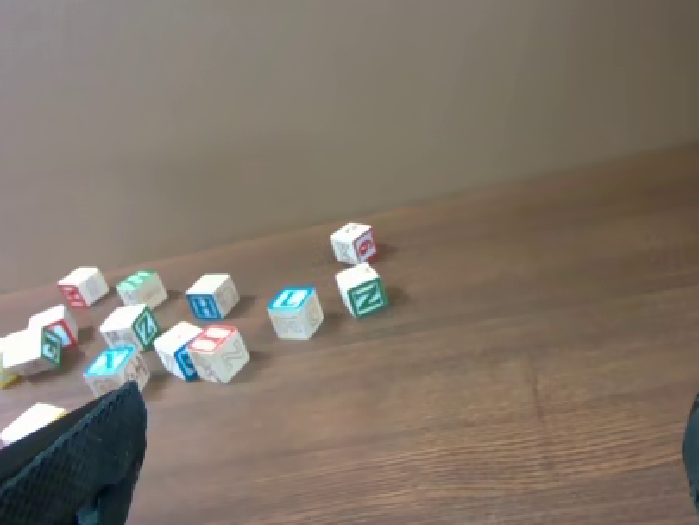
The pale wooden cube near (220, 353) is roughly 4.3 cm across.
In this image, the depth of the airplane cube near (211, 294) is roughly 48.8 cm.
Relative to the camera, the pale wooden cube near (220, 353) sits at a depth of 41.1 cm.
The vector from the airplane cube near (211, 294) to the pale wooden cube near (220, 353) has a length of 9.0 cm.
